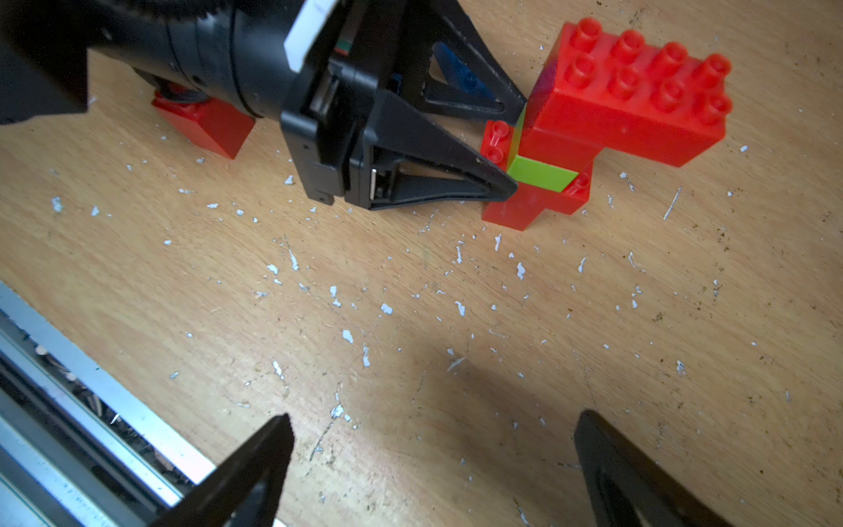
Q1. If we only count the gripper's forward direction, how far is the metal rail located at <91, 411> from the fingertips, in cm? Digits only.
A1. 6.6

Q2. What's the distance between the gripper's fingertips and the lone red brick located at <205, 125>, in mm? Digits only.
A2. 211

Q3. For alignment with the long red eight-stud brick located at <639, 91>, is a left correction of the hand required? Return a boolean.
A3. False

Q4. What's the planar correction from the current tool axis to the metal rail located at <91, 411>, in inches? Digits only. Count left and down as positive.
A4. (8.6, 3.1)

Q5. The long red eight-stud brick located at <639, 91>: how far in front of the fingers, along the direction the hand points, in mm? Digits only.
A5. 60

